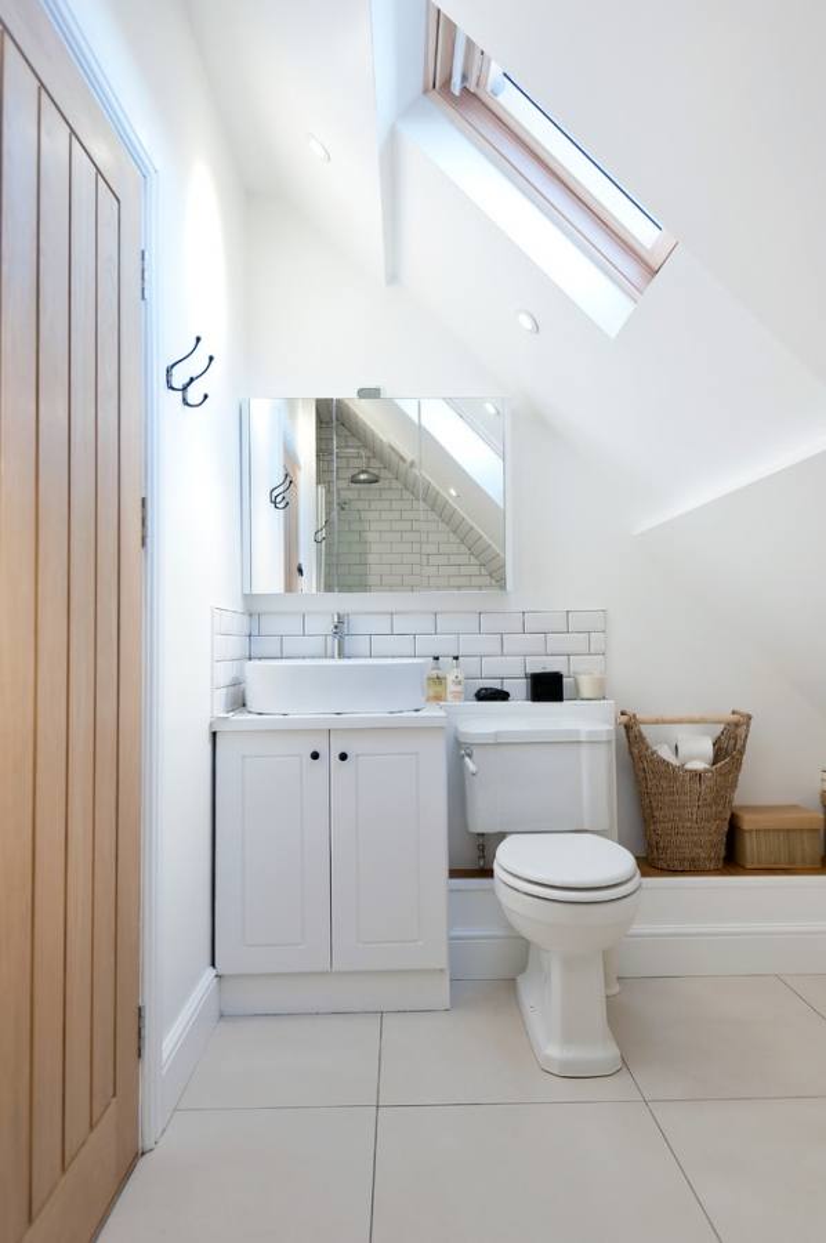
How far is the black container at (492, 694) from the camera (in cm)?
283.4
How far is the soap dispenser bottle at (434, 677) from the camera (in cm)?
279.9
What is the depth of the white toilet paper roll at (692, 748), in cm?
270.9
